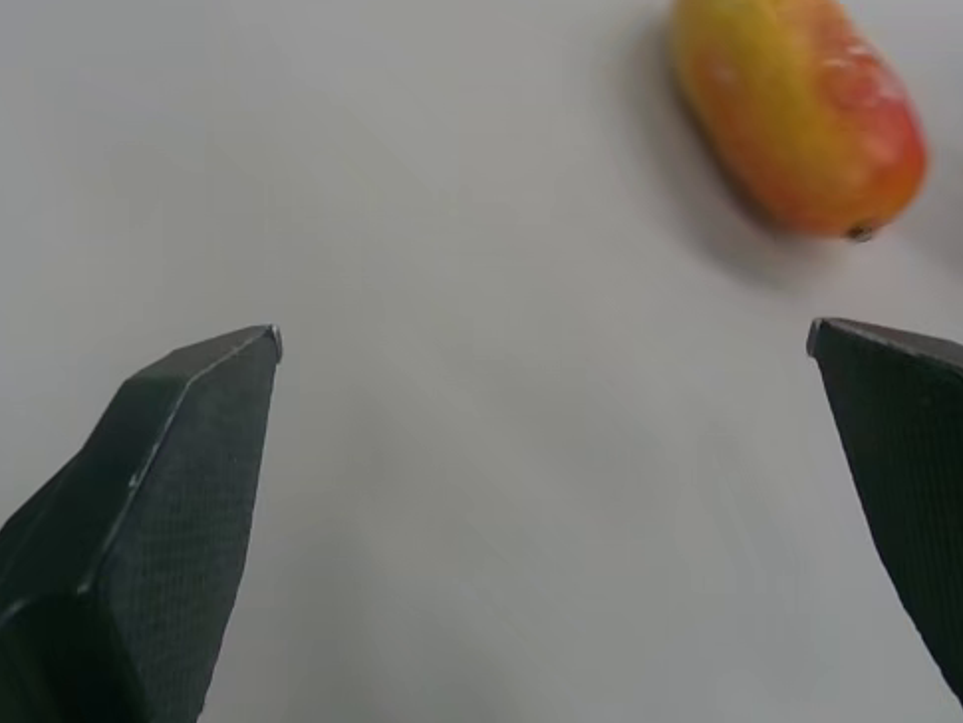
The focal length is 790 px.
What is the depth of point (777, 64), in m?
0.22
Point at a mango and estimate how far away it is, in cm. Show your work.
Position in the image: (795, 94)
Opposite edges: (713, 154), (863, 37)
Span in the image = sqrt((863 - 713)**2 + (154 - 37)**2) = 190 px
True span ~ 5.2 cm
Depth = focal length * true span / span in the image = 790 * 5.2 / 190 = 21.6 cm
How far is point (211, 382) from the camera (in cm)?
7.8
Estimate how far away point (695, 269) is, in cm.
22.2
